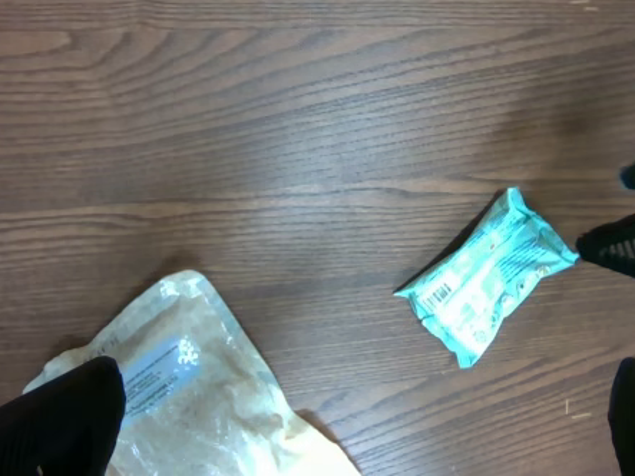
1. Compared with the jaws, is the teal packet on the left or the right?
right
